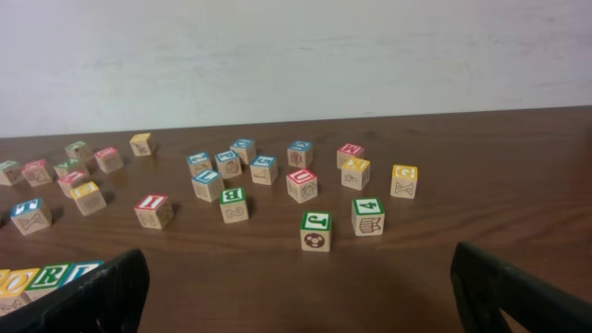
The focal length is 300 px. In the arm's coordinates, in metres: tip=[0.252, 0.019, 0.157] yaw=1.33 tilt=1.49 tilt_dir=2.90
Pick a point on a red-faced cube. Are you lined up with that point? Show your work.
Red-faced cube: at (154, 213)
Where the gripper would land if lowered straight down: below the picture
Gap right in the picture ~ -0.178 m
Gap up in the picture ~ 0.217 m
Picture right, in the arm's axes = (cos(yaw), sin(yaw)) = (cos(1.33), sin(1.33)) = (0.238, 0.971)
Picture up, in the arm's axes = (-sin(yaw), cos(yaw)) = (-0.971, 0.238)
Move = gap right * picture right + gap up * picture up = -0.178 * (0.238, 0.971) + 0.217 * (-0.971, 0.238) = (-0.253, -0.121) m
Goal = tip + move = (0.252, 0.019) + (-0.253, -0.121) = (-0.001, -0.102) m
Length of the move = sqrt((-0.253)**2 + (-0.121)**2) = 0.280 m
Lined up (within 0.02 m)? 0.280 >= 0.02, so no
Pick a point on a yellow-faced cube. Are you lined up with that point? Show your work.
Yellow-faced cube: at (403, 185)
Where the gripper would land if lowered straight down: below the picture
Gap right in the picture ~ 0.126 m
Gap up in the picture ~ 0.252 m
Picture right, in the arm's axes = (cos(yaw), sin(yaw)) = (cos(1.33), sin(1.33)) = (0.238, 0.971)
Picture up, in the arm's axes = (-sin(yaw), cos(yaw)) = (-0.971, 0.238)
Move = gap right * picture right + gap up * picture up = 0.126 * (0.238, 0.971) + 0.252 * (-0.971, 0.238) = (-0.215, 0.182) m
Goal = tip + move = (0.252, 0.019) + (-0.215, 0.182) = (0.037, 0.201) m
Length of the move = sqrt((-0.215)**2 + 0.182**2) = 0.282 m
Lined up (within 0.02 m)? 0.282 >= 0.02, so no
